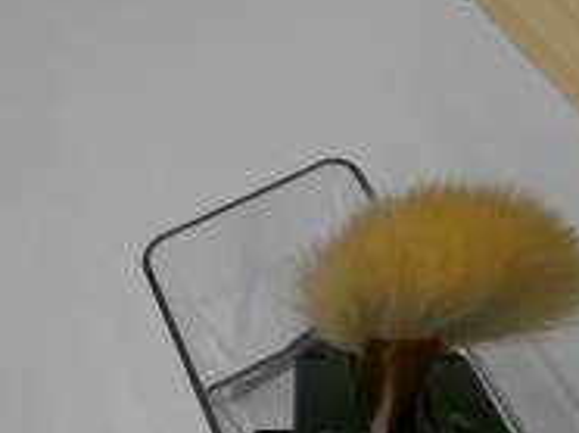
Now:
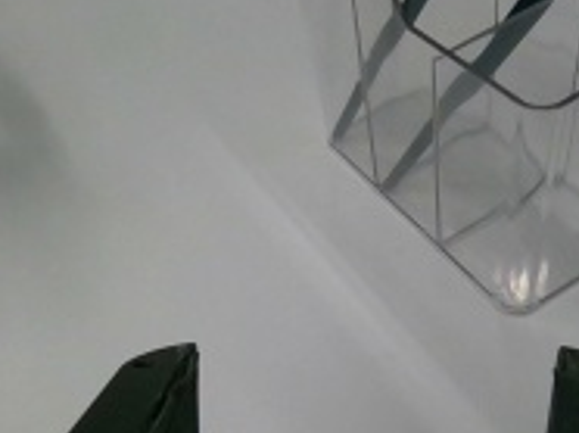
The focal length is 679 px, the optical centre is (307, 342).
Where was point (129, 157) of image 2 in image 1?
[16, 349]
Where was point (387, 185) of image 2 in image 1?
out of view
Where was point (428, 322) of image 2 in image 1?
out of view
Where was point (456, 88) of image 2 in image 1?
out of view
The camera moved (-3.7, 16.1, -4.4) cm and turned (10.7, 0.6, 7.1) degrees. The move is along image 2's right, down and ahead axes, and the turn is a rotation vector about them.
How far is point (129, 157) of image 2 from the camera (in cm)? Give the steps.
Match in image 1: (16, 349)
Lens distortion: small
With the camera's turn undone = (16, 349) rotated by (-10.7, -0.6, -7.1) degrees = (11, 515)
Disparity in y = 515 - 157 = 358 px
Pixels from centre = 515 - 342 = 173 px
Depth = (focal length * move down - pixels from centre * move ahead) / disparity = (679 * 16.1 - 173 * (-4.4)) / 358 = (10931.9 - (-761.2)) / 358 = 11693.1 / 358 = 32.7 cm
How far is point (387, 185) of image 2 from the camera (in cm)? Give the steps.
Match in image 1: out of view, so can't triangulate
Depth ~ 26.8 cm
